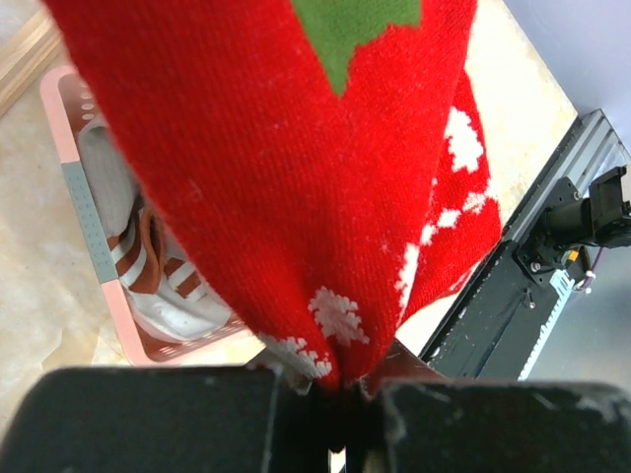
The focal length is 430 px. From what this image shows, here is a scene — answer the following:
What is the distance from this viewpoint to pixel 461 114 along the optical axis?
8.6 centimetres

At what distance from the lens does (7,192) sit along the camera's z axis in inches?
12.97

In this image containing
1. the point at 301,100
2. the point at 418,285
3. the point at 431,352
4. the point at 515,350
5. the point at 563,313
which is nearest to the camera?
the point at 301,100

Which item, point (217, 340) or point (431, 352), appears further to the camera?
point (431, 352)

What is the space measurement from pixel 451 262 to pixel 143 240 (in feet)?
0.86

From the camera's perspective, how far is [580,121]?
0.74 metres

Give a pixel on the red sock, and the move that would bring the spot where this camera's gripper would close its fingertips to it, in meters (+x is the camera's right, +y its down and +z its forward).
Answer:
(288, 177), offset (-0.012, -0.028, -0.082)

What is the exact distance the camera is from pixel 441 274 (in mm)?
90

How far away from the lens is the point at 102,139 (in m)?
0.29

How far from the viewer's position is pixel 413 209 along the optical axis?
78 mm

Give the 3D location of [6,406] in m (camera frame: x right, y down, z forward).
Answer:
(-0.212, 0.117, 0.302)

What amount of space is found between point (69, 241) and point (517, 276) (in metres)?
0.51

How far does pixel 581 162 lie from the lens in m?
0.69

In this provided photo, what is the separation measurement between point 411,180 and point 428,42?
24 millimetres

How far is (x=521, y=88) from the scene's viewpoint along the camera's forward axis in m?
0.66

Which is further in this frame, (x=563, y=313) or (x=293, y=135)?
(x=563, y=313)

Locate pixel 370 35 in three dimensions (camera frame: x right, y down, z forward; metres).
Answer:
(0.009, -0.031, 0.066)

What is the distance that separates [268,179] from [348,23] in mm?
26
